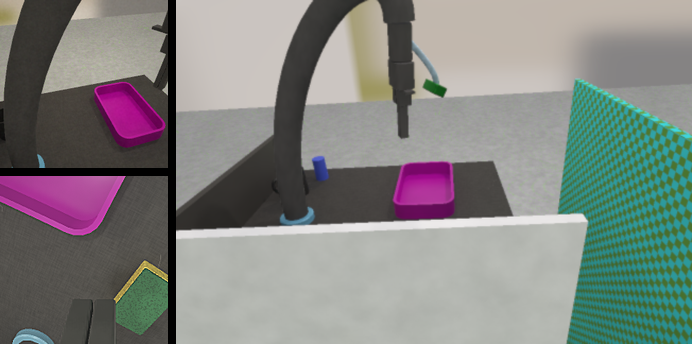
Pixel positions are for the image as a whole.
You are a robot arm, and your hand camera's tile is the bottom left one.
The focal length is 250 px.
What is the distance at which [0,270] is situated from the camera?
0.425 metres

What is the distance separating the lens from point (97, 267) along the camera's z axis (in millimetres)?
387

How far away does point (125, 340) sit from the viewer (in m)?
0.441

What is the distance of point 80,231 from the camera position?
1.042ft

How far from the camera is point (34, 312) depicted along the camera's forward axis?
45.1cm

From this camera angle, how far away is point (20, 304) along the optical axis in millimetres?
450
